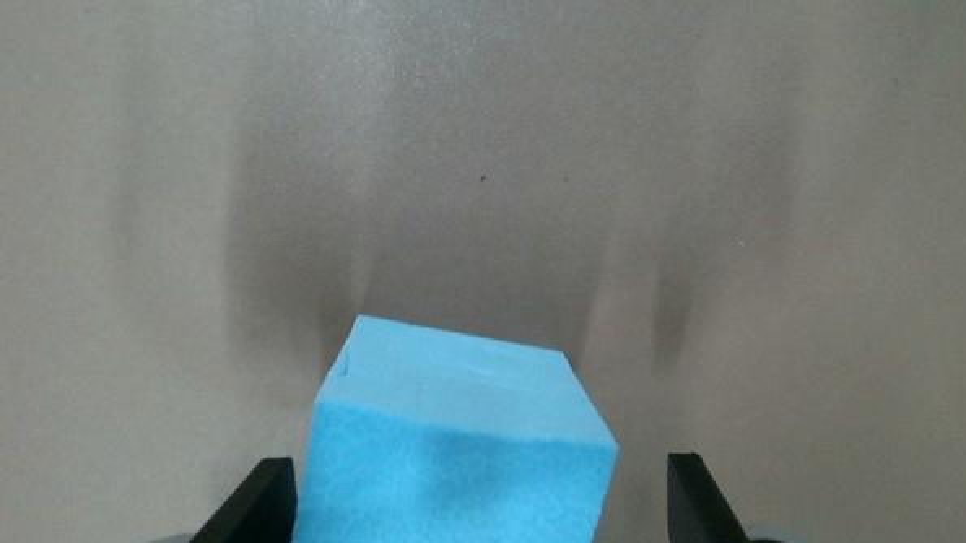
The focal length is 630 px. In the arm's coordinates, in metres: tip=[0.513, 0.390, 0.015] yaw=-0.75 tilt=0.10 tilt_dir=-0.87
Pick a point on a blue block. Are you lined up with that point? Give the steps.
Blue block: pixel (461, 454)
Going straight down, the gripper lands at: (482, 465)
Offset right in the picture ≈ -0.006 m
Offset up in the picture ≈ 0.024 m
Picture right, in the arm's axes = (cos(yaw), sin(yaw)) = (cos(-0.75), sin(-0.75)) = (0.732, -0.682)
Picture up, in the arm's axes = (-sin(yaw), cos(yaw)) = (0.682, 0.732)
Move = offset right × picture right + offset up × picture up = -0.006 × (0.732, -0.682) + 0.024 × (0.682, 0.732) = (0.012, 0.022) m
New position = tip + move = (0.513, 0.390) + (0.012, 0.022) = (0.525, 0.412) m
Length of the move = √(0.012² + 0.022²) = 0.025 m
Lined up (within 0.02 m)? 0.025 ≥ 0.02, so no
